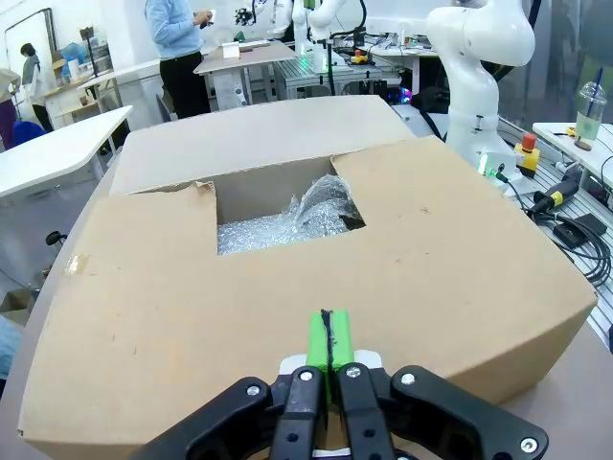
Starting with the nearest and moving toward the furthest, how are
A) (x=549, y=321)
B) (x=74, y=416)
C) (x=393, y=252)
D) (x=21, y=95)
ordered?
1. (x=74, y=416)
2. (x=549, y=321)
3. (x=393, y=252)
4. (x=21, y=95)

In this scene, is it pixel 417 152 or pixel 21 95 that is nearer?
pixel 417 152

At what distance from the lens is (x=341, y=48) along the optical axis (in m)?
2.346

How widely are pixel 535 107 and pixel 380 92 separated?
6.335ft

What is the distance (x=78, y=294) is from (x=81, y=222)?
1.170 ft

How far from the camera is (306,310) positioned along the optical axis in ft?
0.564

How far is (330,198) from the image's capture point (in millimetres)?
294

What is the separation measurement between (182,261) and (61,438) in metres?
0.129

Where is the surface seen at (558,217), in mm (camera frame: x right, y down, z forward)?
(523, -34, 576)

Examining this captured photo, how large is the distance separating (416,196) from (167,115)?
159.58 inches

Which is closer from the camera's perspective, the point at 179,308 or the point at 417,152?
the point at 179,308

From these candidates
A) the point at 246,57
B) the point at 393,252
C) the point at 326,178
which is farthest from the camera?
the point at 246,57

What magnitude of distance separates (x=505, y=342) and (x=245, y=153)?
0.953 ft

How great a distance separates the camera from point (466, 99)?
0.615 metres

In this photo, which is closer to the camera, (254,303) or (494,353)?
(494,353)

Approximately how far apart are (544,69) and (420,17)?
4.788 feet

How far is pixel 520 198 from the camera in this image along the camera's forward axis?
67.3cm

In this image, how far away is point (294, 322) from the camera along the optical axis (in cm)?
16.6

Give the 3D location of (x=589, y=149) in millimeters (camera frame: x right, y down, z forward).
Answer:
(812, -241, 723)

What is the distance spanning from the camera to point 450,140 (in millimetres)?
701

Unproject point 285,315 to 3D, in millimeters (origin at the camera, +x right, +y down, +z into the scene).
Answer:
(-9, 41, 170)

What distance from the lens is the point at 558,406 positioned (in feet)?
0.648

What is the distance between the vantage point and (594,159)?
68.1 cm
